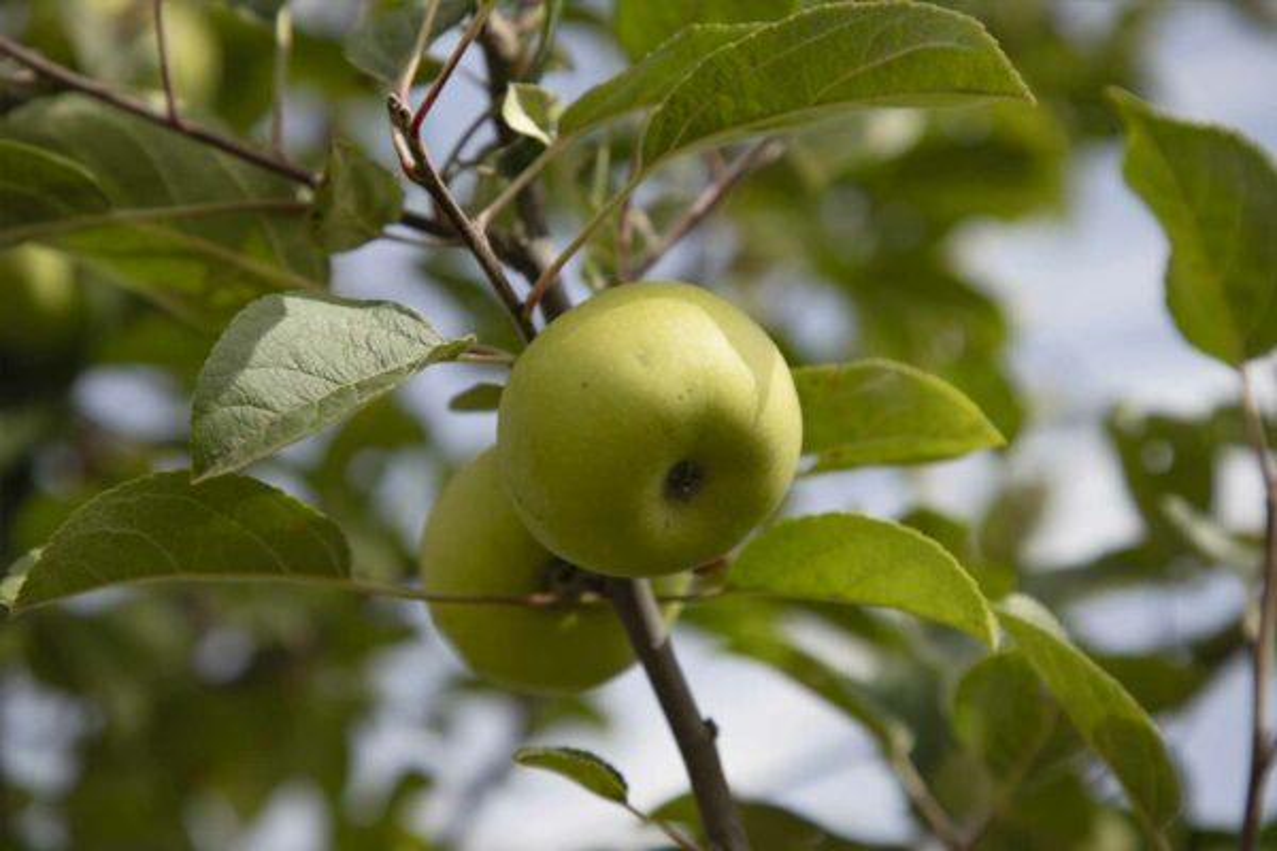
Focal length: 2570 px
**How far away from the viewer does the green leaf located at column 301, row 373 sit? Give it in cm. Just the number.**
58.0

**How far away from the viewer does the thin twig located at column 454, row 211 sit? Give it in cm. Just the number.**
62.6

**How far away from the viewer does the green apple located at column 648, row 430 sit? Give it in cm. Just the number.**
60.2

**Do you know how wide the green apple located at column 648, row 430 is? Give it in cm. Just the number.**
6.8

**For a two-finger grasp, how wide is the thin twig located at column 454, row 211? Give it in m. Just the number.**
0.004

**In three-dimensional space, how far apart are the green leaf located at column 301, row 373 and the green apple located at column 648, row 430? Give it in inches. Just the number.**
3.2

